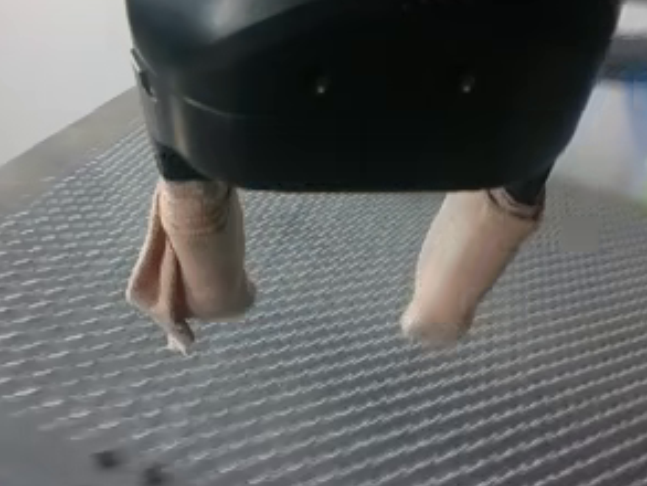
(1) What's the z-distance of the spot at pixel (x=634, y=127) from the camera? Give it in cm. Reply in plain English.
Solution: Along the camera's viewing axis, the spot at pixel (x=634, y=127) is 109.4cm out.
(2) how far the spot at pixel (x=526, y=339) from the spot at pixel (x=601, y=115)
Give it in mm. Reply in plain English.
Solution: The distance of the spot at pixel (x=526, y=339) from the spot at pixel (x=601, y=115) is about 688mm.
